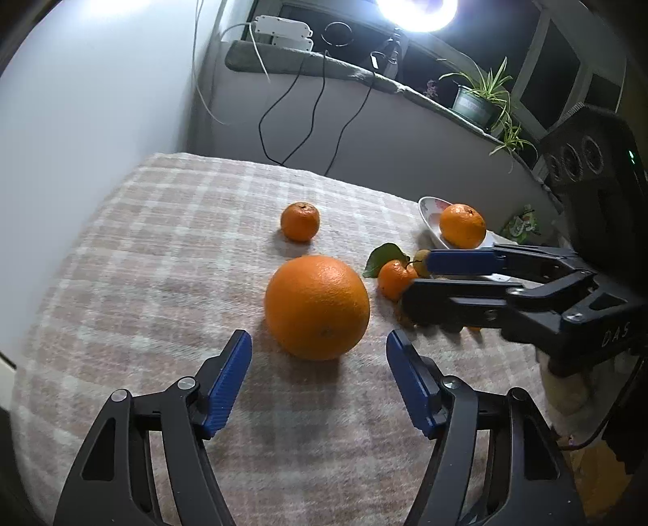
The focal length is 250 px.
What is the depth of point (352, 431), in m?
0.133
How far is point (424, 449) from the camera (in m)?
0.130
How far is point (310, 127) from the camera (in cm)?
53.7
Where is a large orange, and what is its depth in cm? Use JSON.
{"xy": [316, 304], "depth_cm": 12.5}
